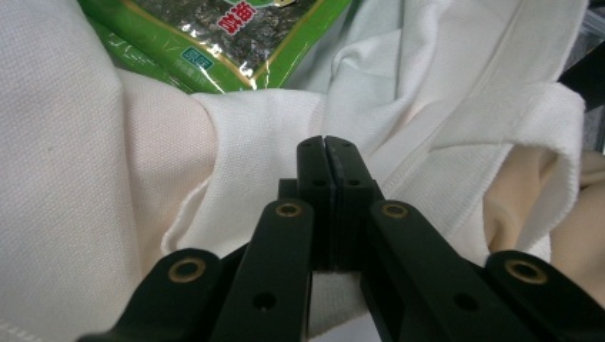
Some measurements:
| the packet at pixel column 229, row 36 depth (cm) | 14.1 |
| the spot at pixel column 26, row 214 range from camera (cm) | 7.4 |
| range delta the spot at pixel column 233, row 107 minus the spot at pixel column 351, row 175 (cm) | 2.5 |
